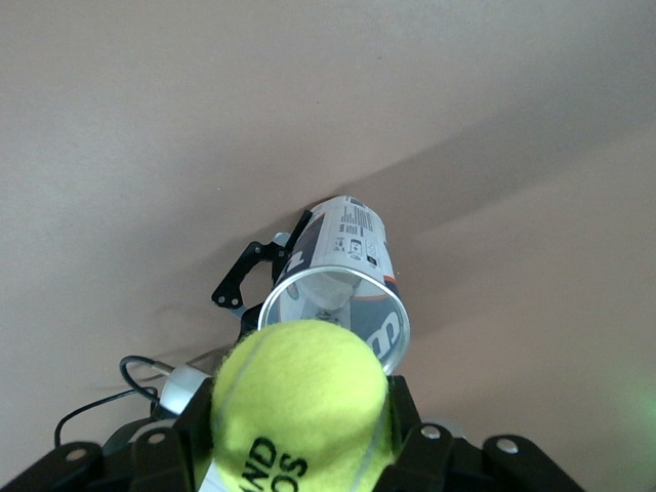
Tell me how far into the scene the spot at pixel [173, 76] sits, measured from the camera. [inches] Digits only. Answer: 13.5
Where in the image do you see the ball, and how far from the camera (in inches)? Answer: [300, 403], 4.8 inches
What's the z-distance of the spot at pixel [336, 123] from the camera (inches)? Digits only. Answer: 14.2
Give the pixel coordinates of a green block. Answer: No green block in this image
